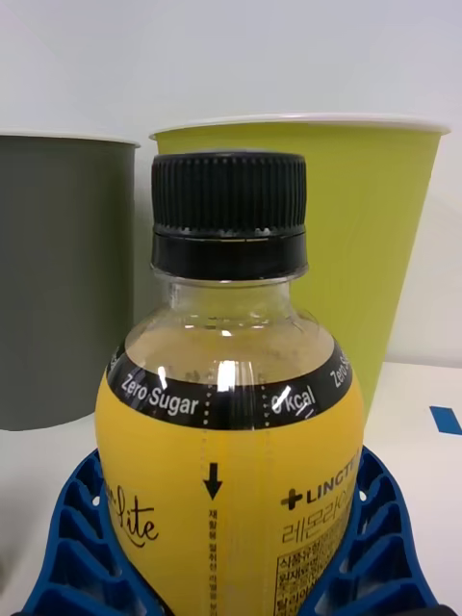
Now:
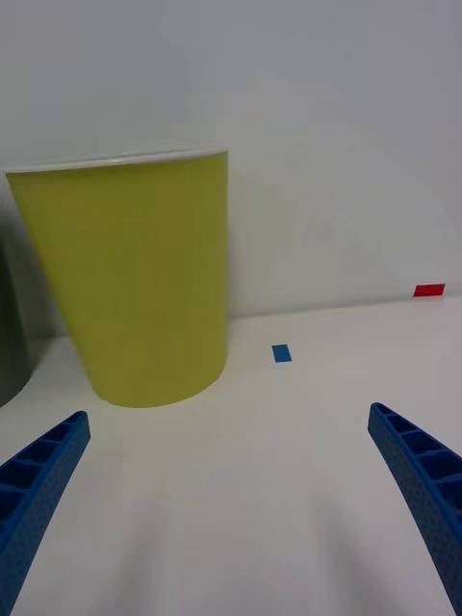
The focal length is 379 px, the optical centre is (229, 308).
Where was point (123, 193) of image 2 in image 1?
[306, 167]
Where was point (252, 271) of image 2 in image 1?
[410, 305]
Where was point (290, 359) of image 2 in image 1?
[459, 431]
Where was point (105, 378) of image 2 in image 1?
hidden
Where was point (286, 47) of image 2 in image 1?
out of view
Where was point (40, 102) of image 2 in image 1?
[203, 79]
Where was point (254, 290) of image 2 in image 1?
[407, 329]
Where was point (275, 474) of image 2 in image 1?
out of view
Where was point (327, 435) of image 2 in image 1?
out of view
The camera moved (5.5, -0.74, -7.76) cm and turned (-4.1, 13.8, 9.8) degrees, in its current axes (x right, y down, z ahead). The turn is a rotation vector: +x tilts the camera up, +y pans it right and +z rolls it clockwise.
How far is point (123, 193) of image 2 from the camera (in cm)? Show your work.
Match in image 1: (306, 167)
Lens distortion: small
Without the rotation = (306, 167) rotated by (4.1, -13.8, -9.8) degrees = (187, 134)
Disparity in x = 187 - 123 = 64 px
Pixels from centre = 187 - 229 = -42 px
Depth = (focal length * move right - pixels from centre * move ahead) / disparity = (379 * 5.5 - (-42) * (-7.76)) / 64 = (2084.5 - 325.92) / 64 = 1758.58 / 64 = 27.5 cm
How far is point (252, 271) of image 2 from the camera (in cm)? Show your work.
Match in image 1: (410, 305)
Lens distortion: small
Without the rotation = (410, 305) rotated by (4.1, -13.8, -9.8) degrees = (304, 258)
Disparity in x = 304 - 252 = 52 px
Pixels from centre = 304 - 229 = 75 px
Depth = (focal length * move right - pixels from centre * move ahead) / disparity = (379 * 5.5 - 75 * (-7.76)) / 52 = (2084.5 - (-582)) / 52 = 2666.5 / 52 = 51.3 cm
